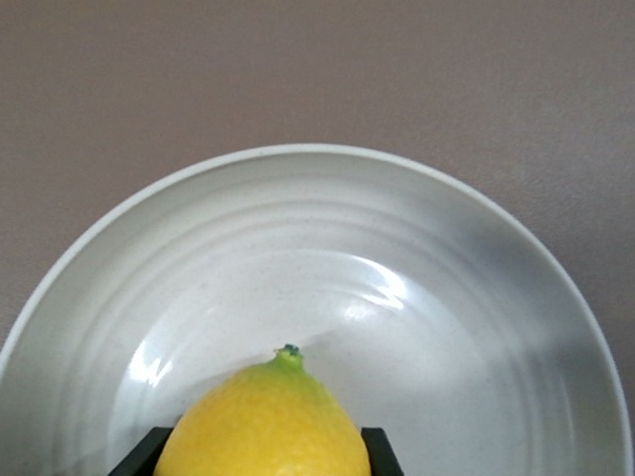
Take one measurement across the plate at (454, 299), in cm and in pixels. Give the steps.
True size ≈ 18.4 cm
Opposite edges: (22, 310), (618, 374)
Apparent size = √((618 − 22)² + (374 − 310)²) = 599 px
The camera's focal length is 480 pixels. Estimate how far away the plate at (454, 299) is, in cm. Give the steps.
Depth = focal length × true size ÷ apparent size = 480 × 18.4 ÷ 599 = 14.7 cm
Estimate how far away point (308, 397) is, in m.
0.132
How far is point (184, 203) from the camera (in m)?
0.150
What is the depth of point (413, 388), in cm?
16.3
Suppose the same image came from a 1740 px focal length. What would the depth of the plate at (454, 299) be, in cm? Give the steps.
Depth = focal length × true size ÷ apparent size = 1740 × 18.4 ÷ 599 = 53.4 cm
